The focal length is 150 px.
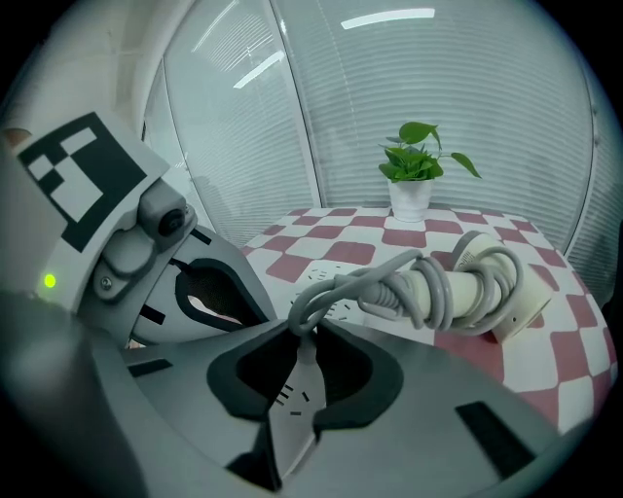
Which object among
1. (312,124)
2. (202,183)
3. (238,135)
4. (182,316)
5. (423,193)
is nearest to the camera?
(182,316)

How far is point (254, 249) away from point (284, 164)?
0.40 metres

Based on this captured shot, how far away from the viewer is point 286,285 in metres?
0.22

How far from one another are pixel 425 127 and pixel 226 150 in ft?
2.77

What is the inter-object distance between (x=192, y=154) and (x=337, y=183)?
105.4 centimetres

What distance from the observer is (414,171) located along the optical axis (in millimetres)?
242

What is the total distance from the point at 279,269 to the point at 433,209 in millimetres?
426

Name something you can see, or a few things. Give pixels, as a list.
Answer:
- hair dryer (487,293)

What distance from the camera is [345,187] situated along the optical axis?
1.666 ft

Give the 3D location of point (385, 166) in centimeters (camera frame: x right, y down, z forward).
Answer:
(15.9, -16.7, 27.3)

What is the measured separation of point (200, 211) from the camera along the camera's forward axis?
113.6cm

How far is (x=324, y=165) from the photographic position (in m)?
0.49

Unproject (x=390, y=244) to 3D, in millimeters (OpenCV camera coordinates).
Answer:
(146, -1, 251)

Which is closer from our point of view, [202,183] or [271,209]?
[271,209]

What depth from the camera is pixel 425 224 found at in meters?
0.28

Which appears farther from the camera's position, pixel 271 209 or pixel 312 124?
pixel 271 209

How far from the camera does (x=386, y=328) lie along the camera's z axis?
13.2 cm

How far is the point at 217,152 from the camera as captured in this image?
26.08 inches
